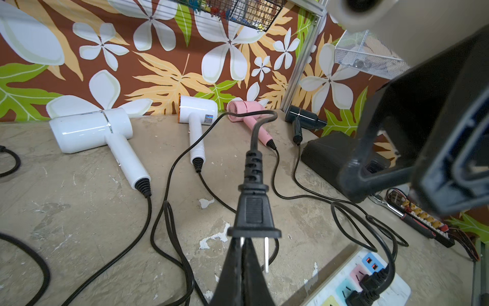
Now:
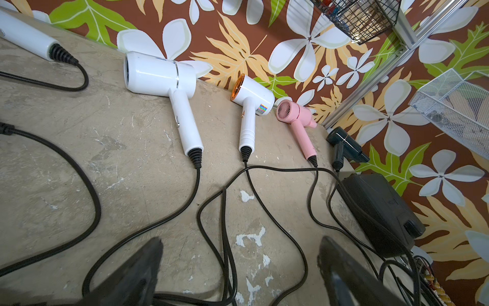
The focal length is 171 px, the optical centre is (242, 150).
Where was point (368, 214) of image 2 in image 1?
[331, 171]
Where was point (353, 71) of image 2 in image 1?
[283, 52]
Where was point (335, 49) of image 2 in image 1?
[257, 41]
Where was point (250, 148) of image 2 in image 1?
[200, 158]
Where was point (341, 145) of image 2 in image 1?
[297, 120]
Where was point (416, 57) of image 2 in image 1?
[329, 20]
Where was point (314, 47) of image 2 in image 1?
[237, 47]
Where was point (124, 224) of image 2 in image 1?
[77, 275]
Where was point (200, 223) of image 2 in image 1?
[158, 244]
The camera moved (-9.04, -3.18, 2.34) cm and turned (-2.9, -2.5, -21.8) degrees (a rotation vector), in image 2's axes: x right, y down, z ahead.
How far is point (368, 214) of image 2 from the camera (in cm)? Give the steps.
In image 1: (331, 171)
Lens distortion: small
With the camera's turn undone = (331, 171) rotated by (2.9, 2.5, 21.8) degrees = (327, 196)
Disparity in x = 327 - 368 = -41 px
Pixels from centre = 327 - 242 = 85 px
Depth = (focal length × move right - pixels from centre × move ahead) / disparity = (171 × (-9.04) - 85 × 2.34) / (-41) = (-1545.84 - 198.9) / (-41) = -1744.74 / (-41) = 42.6 cm
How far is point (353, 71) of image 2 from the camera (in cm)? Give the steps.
In image 1: (283, 52)
Lens distortion: small, but non-square pixels can throw off triangulation
Depth ≈ 65.5 cm
